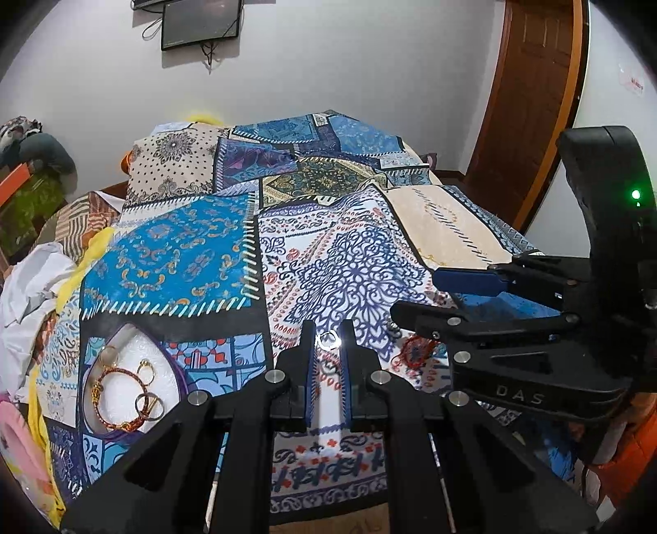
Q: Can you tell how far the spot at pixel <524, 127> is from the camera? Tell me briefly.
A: Around 45.4 in.
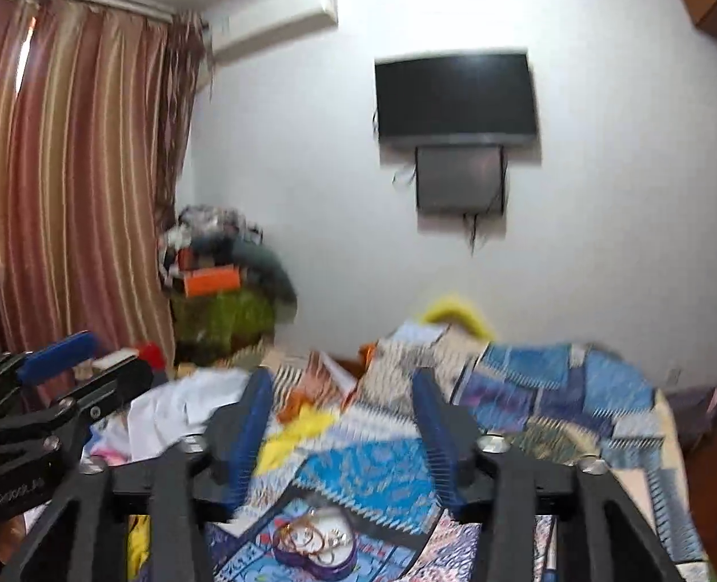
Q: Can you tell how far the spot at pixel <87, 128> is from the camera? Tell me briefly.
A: Around 52.4 in.
